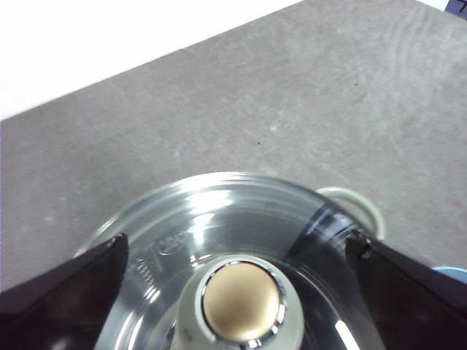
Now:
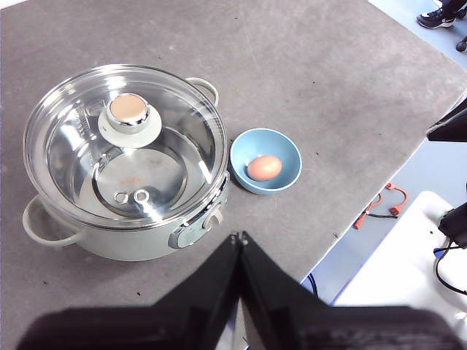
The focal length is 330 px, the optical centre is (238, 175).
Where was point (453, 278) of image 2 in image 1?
out of view
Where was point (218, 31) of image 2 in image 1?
[334, 103]
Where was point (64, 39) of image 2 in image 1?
[141, 124]
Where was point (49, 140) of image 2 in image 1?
hidden
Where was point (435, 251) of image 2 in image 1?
out of view
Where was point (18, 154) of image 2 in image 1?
hidden
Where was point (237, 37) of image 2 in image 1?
[361, 109]
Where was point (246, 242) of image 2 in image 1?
on the gripper
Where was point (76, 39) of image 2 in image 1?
[155, 123]
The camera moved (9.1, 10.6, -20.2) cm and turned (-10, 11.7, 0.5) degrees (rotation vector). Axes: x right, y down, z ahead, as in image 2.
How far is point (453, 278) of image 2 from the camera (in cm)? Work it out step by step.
In image 1: out of view, so can't triangulate
Depth ≈ 54.3 cm
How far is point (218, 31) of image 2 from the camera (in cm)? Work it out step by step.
In image 1: (334, 103)
Lens distortion: small
With the camera's turn undone = (334, 103) rotated by (10, -11.7, -0.5) degrees = (266, 43)
Disparity in x = 266 − 218 = 48 px
Pixels from centre = 266 − 238 = 28 px
Depth = (focal length × move right − pixels from centre × move ahead) ÷ disparity = (330 × 9.1 − 28 × (-20.2)) ÷ 48 = (3003 − (-565.6)) ÷ 48 = 3568.6 ÷ 48 = 74.3 cm
